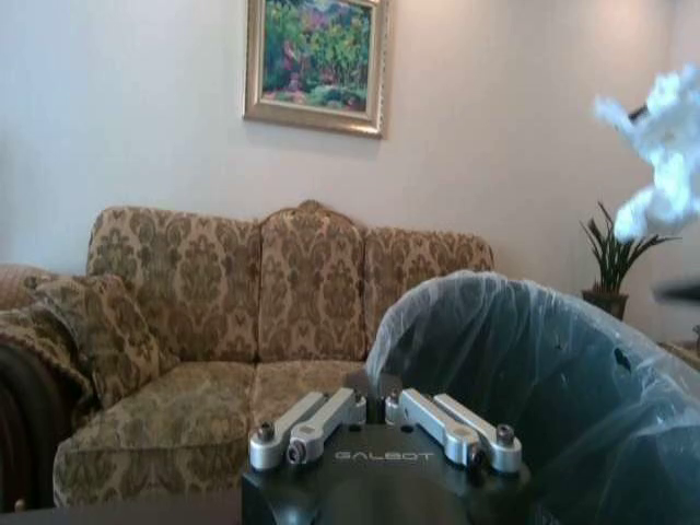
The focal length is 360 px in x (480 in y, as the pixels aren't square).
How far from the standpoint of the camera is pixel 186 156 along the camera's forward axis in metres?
1.943

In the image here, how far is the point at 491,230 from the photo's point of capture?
238.3 centimetres

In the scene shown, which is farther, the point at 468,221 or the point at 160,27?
the point at 468,221

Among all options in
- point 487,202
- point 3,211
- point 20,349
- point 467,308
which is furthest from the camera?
point 487,202

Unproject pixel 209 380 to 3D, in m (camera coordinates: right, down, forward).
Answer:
(-0.573, 0.343, 1.397)

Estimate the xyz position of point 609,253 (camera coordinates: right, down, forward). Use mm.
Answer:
(1668, -51, 2314)

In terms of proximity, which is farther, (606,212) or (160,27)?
(606,212)

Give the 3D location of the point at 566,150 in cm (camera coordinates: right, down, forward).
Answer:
(148.3, -59.7, 248.8)

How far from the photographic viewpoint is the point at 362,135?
2.148 metres

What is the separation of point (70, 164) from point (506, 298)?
2.235m

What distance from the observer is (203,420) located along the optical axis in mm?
1141

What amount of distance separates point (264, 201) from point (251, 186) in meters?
0.096

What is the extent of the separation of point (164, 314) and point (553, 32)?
272.4cm

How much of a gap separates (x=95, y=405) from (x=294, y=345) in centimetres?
80.6

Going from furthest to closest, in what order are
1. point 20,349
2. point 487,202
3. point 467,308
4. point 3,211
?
point 487,202 → point 3,211 → point 20,349 → point 467,308

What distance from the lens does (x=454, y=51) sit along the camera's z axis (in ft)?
7.419

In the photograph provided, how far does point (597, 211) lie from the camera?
257.4 centimetres

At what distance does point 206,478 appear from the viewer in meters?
1.082

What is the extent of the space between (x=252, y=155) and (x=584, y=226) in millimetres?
2319

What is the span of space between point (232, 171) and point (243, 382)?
0.958 metres

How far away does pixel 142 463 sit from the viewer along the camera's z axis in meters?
1.045

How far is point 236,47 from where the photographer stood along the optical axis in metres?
1.967

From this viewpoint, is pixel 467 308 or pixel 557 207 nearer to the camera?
pixel 467 308
